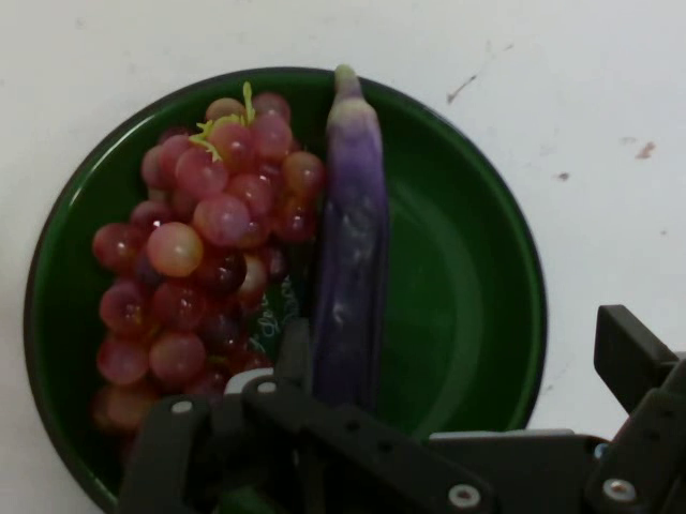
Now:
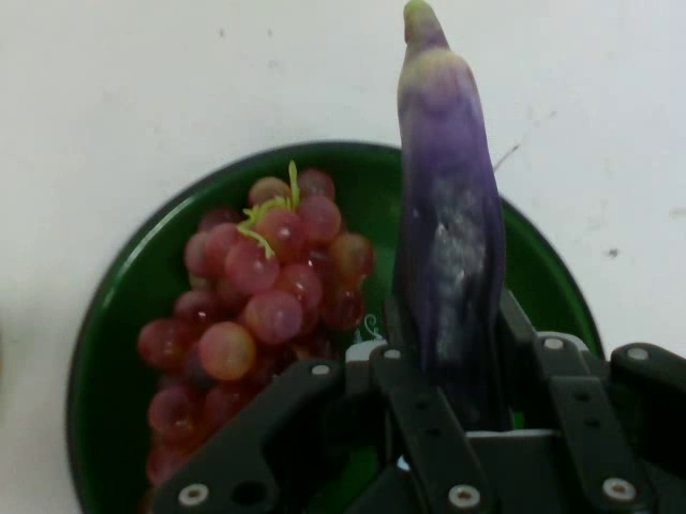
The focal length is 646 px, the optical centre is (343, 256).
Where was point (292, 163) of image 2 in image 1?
[246, 83]
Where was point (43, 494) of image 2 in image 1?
[6, 393]
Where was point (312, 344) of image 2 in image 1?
[263, 252]
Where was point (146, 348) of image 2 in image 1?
[99, 250]
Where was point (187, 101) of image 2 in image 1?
[151, 25]
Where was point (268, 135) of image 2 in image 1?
[230, 61]
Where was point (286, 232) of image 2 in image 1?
[238, 145]
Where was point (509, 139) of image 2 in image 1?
[467, 71]
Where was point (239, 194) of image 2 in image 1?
[197, 114]
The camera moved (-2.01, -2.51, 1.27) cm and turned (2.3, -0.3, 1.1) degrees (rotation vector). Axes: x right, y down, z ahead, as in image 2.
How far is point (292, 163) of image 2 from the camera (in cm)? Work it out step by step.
Match in image 1: (246, 83)
Lens distortion: small
Without the rotation = (246, 83) rotated by (-2.3, 0.3, -1.1) degrees = (247, 112)
Shift in y = 112 - 163 = -51 px
Pixels from centre = 112 - 256 = -144 px
Depth = (focal length * move down - pixels from centre * move ahead) / shift = (646 * (-2.51) - (-144) * 1.27) / (-51) = (-1621.46 - (-182.88)) / (-51) = -1438.58 / (-51) = 28.2 cm
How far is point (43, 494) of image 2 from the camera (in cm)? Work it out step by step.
Match in image 1: (6, 393)
Lens distortion: small
Without the rotation = (6, 393) rotated by (-2.3, 0.3, -1.1) degrees = (10, 426)
Shift in y = 426 - 494 = -68 px
Pixels from centre = 426 - 256 = 170 px
Depth = (focal length * move down - pixels from centre * move ahead) / shift = (646 * (-2.51) - 170 * 1.27) / (-68) = (-1621.46 - 215.9) / (-68) = -1837.36 / (-68) = 27.0 cm
